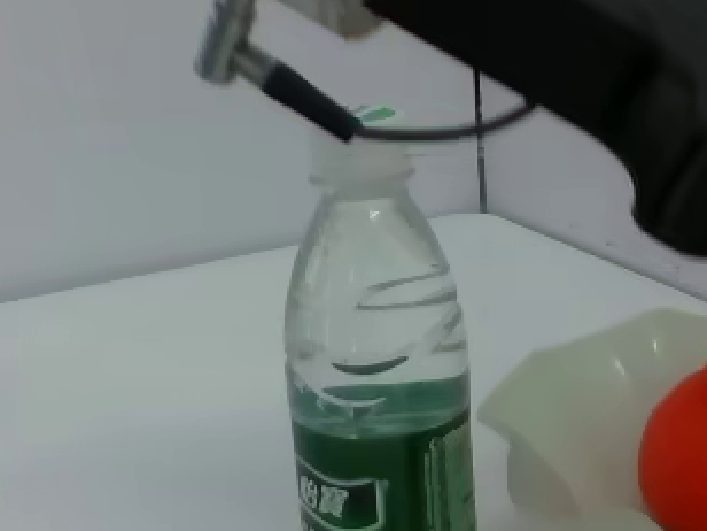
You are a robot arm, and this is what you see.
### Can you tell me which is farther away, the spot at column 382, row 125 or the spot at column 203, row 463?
The spot at column 203, row 463 is further away.

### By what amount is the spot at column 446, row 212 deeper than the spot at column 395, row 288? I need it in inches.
By about 21.8 in.

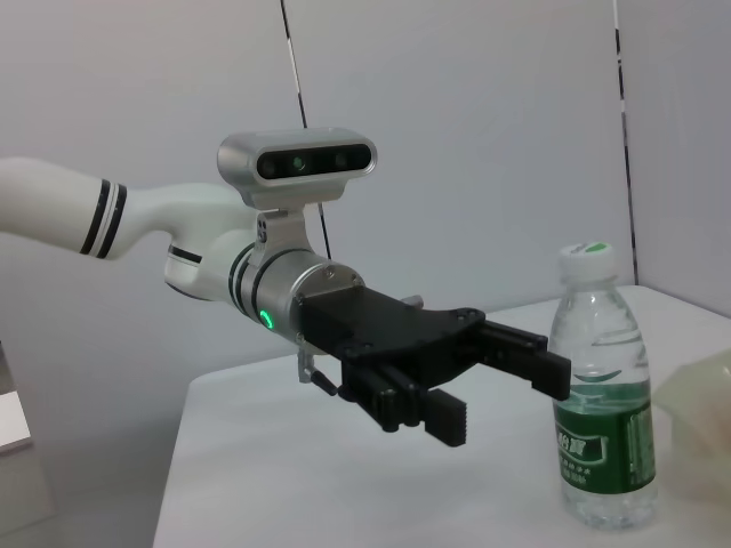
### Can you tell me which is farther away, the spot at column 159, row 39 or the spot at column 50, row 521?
The spot at column 50, row 521 is further away.

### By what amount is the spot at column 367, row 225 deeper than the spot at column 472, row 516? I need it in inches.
By about 15.4 in.

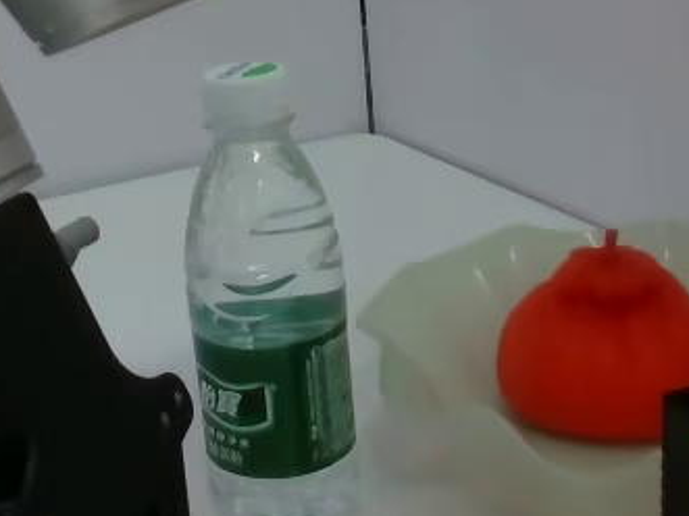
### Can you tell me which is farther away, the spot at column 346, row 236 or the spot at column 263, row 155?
The spot at column 346, row 236 is further away.

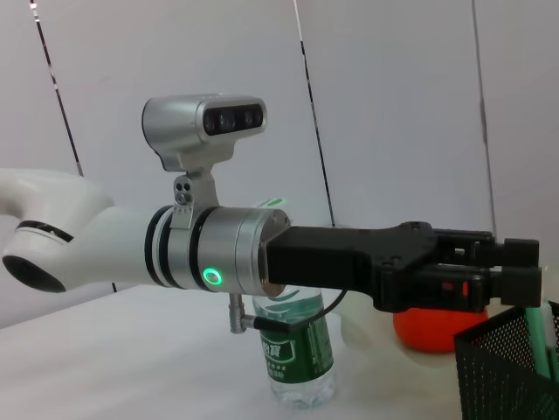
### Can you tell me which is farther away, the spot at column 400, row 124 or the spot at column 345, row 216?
The spot at column 345, row 216 is further away.

